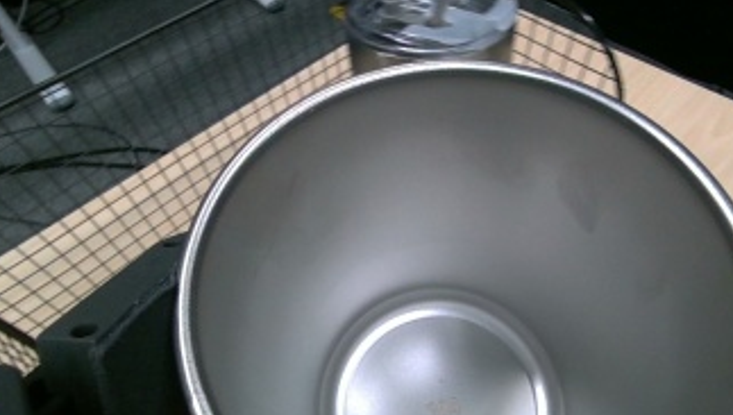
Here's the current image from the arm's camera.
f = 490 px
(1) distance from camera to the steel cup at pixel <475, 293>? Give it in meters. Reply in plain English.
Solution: About 0.118 m.
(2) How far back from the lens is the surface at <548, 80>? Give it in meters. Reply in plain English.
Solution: Looks like 0.089 m.
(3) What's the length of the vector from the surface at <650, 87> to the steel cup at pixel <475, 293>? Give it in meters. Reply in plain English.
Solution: ~0.436 m
